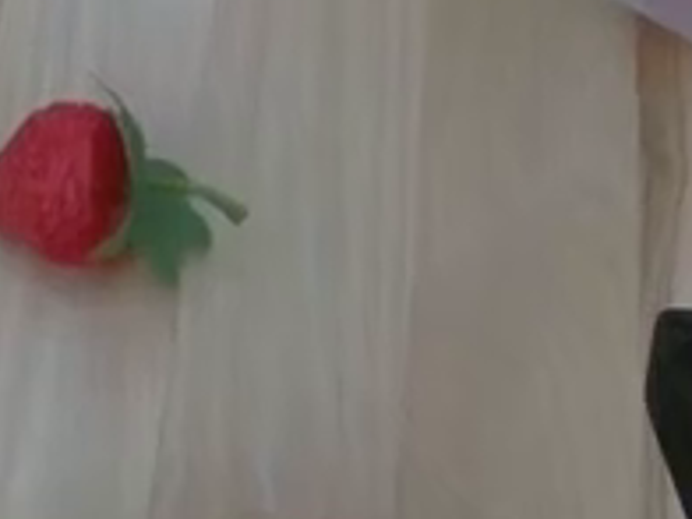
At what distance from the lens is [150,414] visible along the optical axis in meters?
0.225

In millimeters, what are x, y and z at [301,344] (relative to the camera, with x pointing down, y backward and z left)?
(17, -233, 10)

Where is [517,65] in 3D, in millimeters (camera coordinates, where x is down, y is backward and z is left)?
(-43, -257, -37)

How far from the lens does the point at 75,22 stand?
0.245 meters

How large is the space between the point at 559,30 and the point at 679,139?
35 mm

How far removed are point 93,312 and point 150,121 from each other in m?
0.043

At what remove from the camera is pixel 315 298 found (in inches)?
9.31

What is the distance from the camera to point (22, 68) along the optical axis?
24.1 cm

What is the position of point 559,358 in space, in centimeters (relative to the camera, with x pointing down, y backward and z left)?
(1.9, -24.0, -4.2)

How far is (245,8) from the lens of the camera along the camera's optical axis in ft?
0.826

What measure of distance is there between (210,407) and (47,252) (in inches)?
1.74

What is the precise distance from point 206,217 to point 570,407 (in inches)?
3.25

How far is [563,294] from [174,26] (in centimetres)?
10.1

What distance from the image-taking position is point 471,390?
0.775 ft

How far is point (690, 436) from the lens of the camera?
105 millimetres

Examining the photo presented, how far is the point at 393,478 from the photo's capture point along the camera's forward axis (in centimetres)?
22.9

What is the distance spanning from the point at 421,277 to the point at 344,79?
1.84 inches

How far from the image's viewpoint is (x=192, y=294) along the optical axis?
0.233 meters
